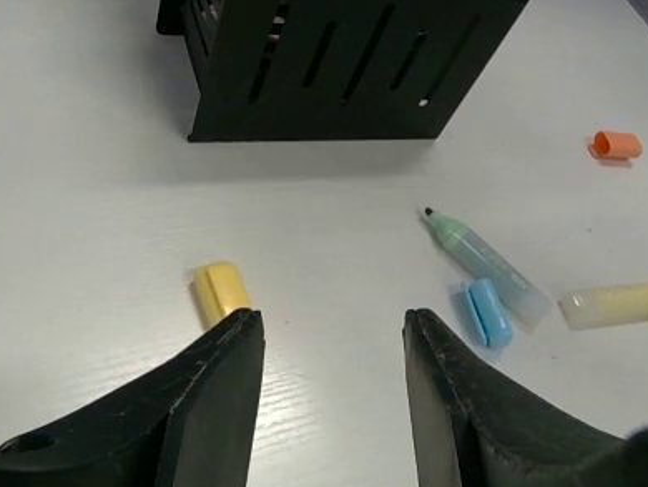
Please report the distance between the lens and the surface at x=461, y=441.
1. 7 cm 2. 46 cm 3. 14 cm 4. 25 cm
1.
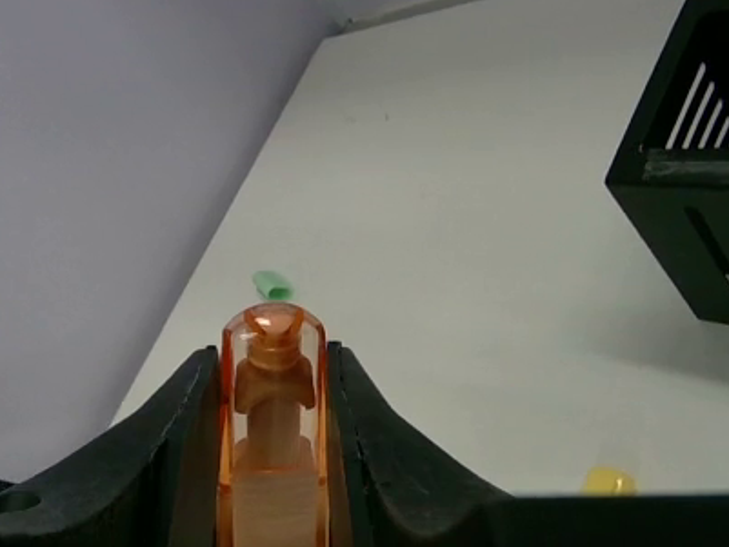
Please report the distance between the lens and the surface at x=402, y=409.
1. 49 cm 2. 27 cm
1.
